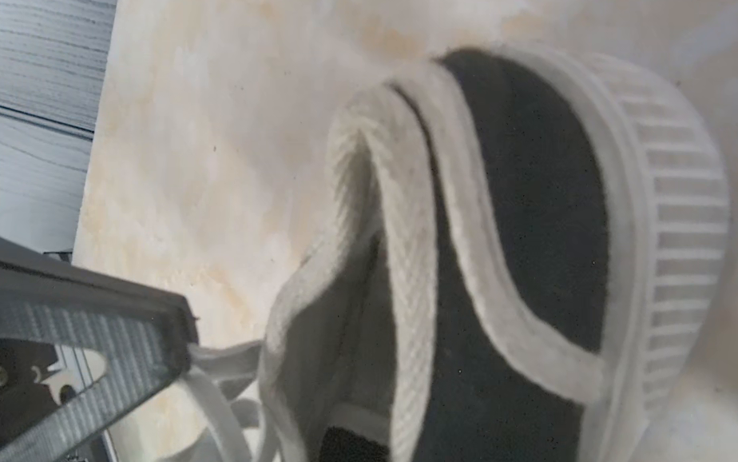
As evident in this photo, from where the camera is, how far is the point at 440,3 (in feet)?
0.581

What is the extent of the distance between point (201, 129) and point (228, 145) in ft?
0.110

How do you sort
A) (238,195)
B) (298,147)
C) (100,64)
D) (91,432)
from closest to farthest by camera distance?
(91,432) → (298,147) → (238,195) → (100,64)

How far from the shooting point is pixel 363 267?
0.358 ft

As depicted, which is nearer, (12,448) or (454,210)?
(454,210)

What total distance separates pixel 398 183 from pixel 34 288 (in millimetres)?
75

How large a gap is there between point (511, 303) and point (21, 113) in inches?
21.00

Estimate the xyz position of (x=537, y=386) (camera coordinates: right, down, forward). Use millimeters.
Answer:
(29, 25, 93)

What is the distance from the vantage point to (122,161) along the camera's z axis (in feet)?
1.290

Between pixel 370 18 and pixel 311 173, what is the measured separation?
6.1 cm

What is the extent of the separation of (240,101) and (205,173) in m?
0.048

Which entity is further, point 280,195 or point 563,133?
point 280,195

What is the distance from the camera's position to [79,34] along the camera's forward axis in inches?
18.59

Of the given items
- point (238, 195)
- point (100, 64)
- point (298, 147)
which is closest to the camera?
point (298, 147)

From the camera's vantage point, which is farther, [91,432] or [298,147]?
[298,147]

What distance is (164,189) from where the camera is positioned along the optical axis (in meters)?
0.336

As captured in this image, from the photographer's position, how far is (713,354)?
11.7 cm

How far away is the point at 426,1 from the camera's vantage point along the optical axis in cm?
18.1

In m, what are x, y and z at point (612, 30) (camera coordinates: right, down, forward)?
(0.060, -0.046, 0.136)

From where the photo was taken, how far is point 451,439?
0.091 m

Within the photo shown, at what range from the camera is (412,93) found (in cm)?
8.8

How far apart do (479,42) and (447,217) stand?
0.317 feet

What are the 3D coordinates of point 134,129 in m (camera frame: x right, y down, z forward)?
(-0.166, -0.066, 0.377)
